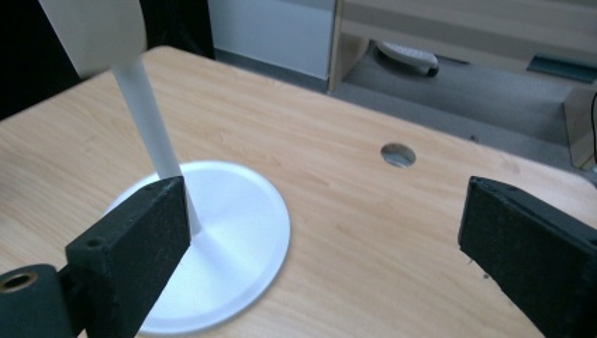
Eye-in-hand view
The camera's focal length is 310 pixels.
- Depth reading at the point at (x=334, y=211)? Tell me briefly.
- Estimated at 36.4 cm.
- From this vantage point, how far off is the point at (x=572, y=33)? Tell me briefly.
- Close to 105.2 cm.
- From where this photo was taken, how far away is the point at (x=116, y=324)? Answer in a sentence.
- The camera is 6.1 cm from the point at (x=116, y=324).
- hey which is further back, the point at (x=366, y=128) or the point at (x=358, y=31)
Answer in a sentence.
- The point at (x=358, y=31) is the more distant one.
- depth of the point at (x=249, y=252)
Tell me briefly.
- About 31.4 cm.
